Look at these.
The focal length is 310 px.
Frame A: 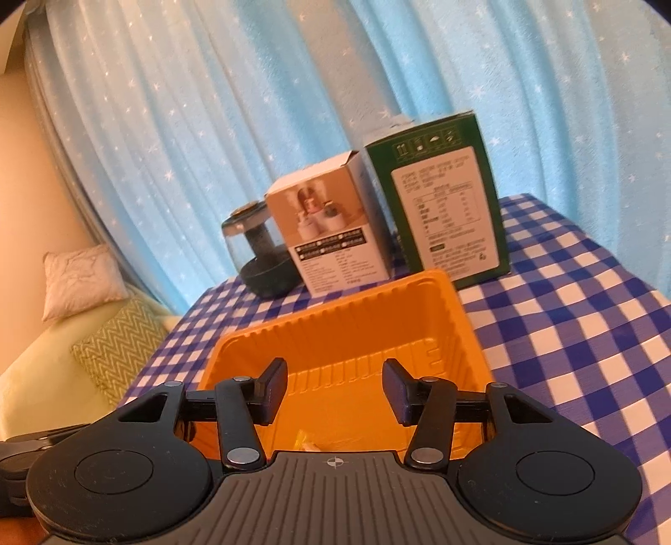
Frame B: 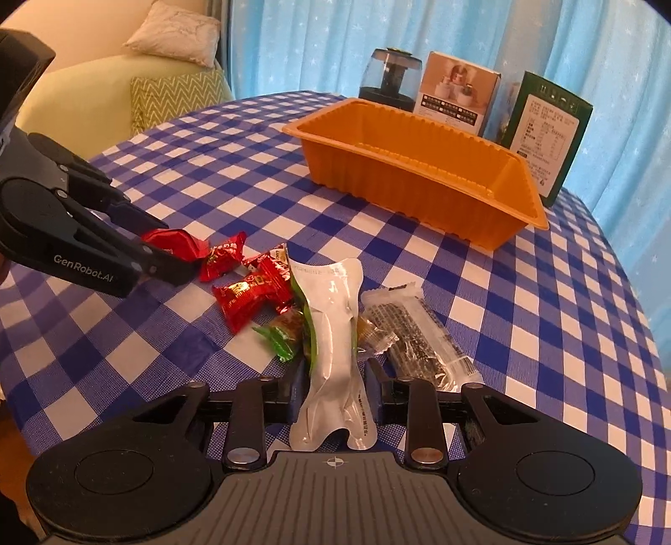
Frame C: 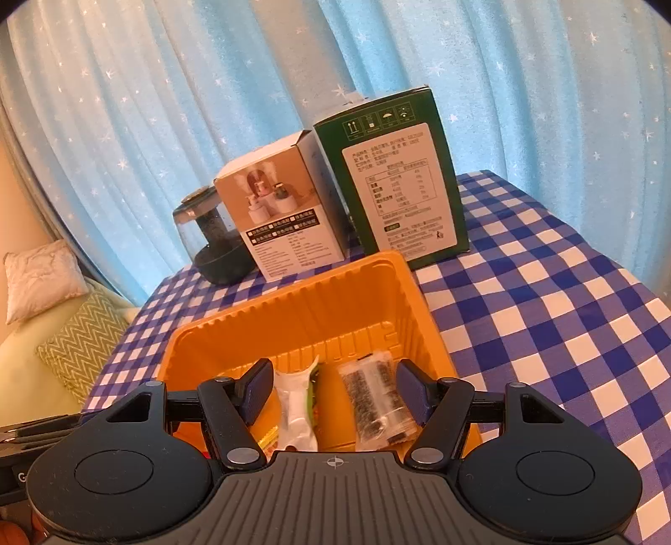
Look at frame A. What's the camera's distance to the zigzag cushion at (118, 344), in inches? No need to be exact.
about 40 inches
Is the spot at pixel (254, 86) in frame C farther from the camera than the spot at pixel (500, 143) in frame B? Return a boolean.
true
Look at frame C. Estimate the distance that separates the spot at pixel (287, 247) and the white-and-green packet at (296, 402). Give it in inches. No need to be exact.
about 10 inches
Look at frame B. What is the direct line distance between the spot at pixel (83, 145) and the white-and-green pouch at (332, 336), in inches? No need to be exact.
about 54 inches
